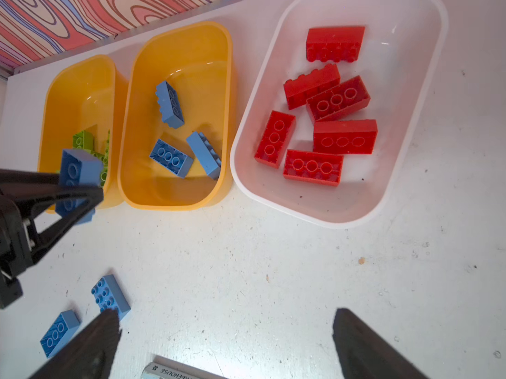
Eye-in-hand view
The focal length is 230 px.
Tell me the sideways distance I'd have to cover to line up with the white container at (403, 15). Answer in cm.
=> right by 19.8 cm
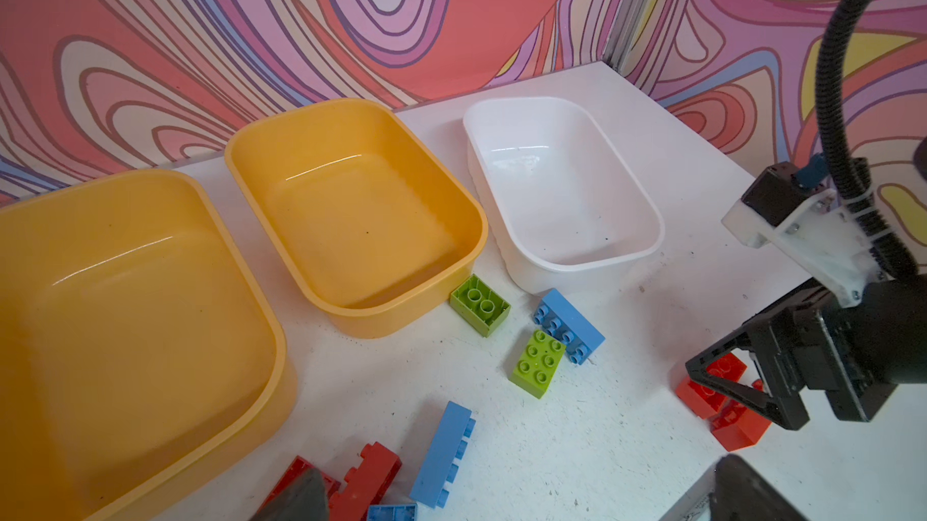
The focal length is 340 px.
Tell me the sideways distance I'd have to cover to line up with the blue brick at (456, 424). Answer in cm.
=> left by 2.4 cm
